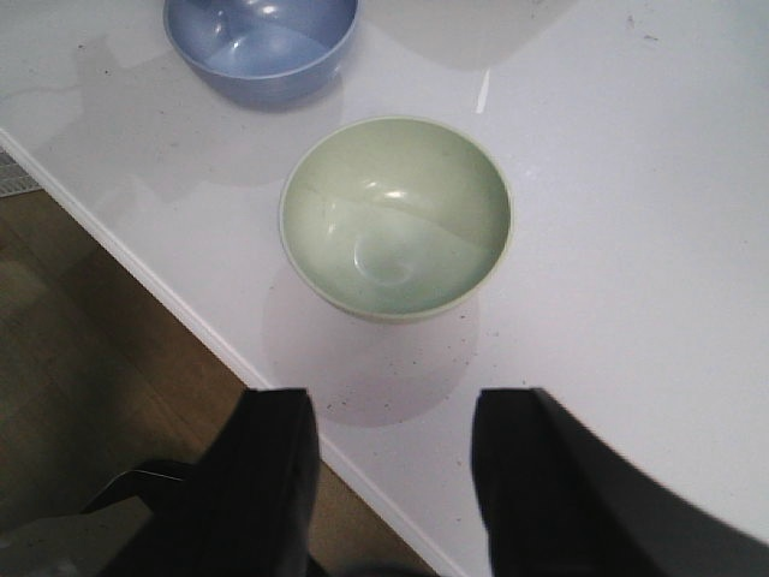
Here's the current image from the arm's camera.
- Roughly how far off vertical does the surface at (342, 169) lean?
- Around 25°
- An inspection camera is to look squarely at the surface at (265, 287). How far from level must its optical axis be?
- Around 90°
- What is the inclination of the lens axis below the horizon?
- Around 66°
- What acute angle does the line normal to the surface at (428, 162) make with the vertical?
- Around 70°
